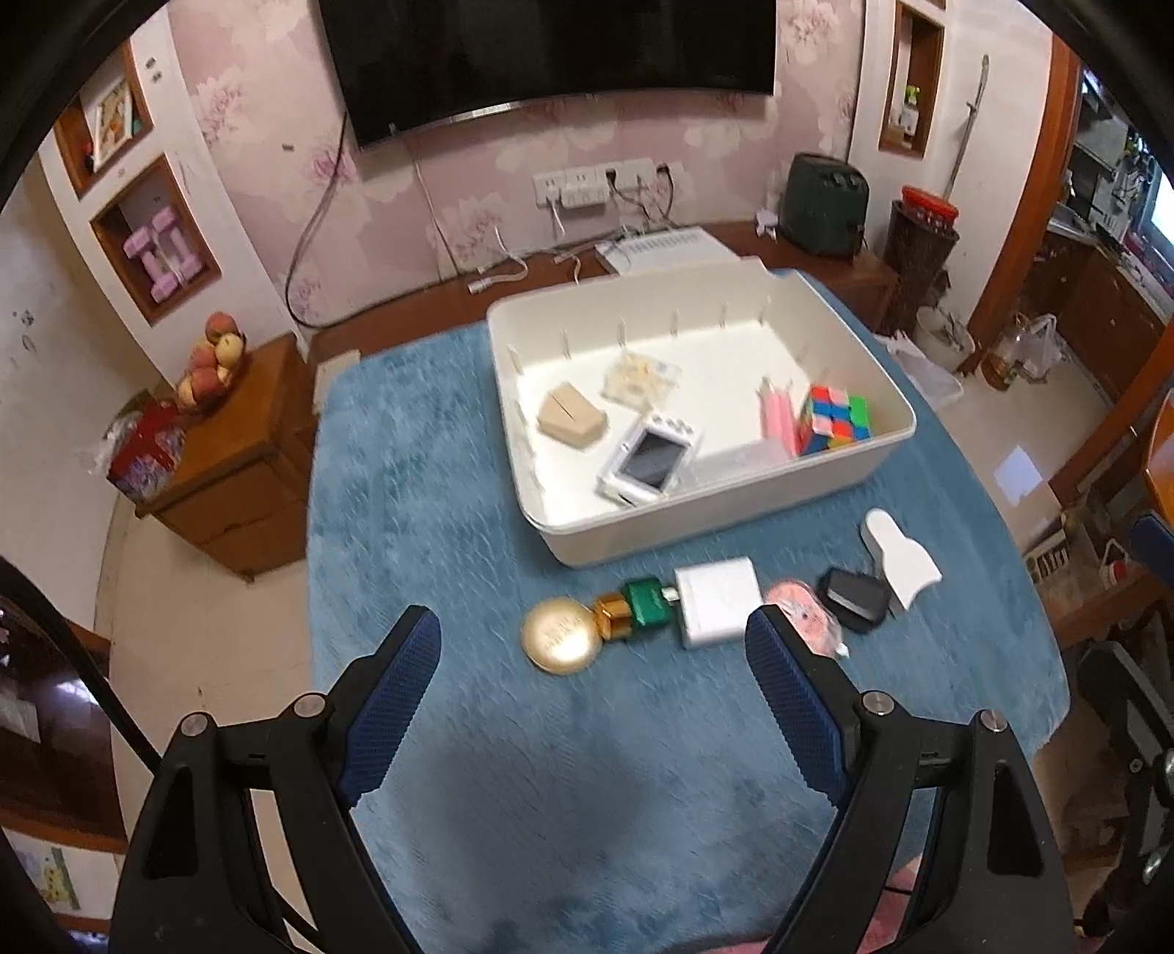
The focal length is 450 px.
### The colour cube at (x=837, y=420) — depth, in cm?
I'd say 31.9 cm.

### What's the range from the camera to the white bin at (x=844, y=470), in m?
The camera is 0.299 m from the white bin at (x=844, y=470).

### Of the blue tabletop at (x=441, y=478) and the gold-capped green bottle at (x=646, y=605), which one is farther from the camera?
The blue tabletop is deeper.

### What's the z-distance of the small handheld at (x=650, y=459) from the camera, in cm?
Depth: 34.7 cm.

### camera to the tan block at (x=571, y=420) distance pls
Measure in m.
0.375 m from the camera.

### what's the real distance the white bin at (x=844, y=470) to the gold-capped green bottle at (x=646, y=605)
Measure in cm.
Just about 18.0 cm.

